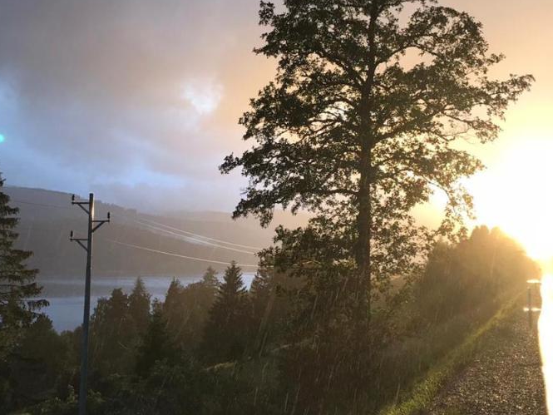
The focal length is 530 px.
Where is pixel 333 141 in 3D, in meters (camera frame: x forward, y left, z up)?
(15.31, -1.63, 1.92)

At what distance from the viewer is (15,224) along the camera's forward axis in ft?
103

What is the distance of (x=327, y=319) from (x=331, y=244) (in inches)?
82.0

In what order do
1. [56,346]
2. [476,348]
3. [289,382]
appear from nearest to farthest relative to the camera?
[289,382], [476,348], [56,346]

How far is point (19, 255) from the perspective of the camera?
32718 mm

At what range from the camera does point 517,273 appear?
2955 inches

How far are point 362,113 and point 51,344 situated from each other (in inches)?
2888

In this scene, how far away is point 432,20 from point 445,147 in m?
3.73

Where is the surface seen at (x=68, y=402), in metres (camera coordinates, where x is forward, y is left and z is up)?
(25.24, 9.72, -9.03)

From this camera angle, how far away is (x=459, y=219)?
16.2 metres

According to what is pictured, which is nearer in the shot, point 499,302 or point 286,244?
point 286,244

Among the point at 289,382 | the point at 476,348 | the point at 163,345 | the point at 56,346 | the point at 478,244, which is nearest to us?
the point at 289,382

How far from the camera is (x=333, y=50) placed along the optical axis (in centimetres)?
1539

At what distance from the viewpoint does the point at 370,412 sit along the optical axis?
12339 mm

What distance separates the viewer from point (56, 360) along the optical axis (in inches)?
2880

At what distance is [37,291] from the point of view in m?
34.1

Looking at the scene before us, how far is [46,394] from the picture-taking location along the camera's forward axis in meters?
43.8

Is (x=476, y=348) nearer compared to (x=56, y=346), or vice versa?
(x=476, y=348)

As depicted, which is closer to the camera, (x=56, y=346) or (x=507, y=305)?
(x=507, y=305)

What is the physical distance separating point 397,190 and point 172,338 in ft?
105

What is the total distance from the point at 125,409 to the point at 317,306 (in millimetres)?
11347

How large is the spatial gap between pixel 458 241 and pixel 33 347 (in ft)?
230

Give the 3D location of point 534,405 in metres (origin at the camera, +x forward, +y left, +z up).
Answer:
(11.62, -5.45, -4.16)
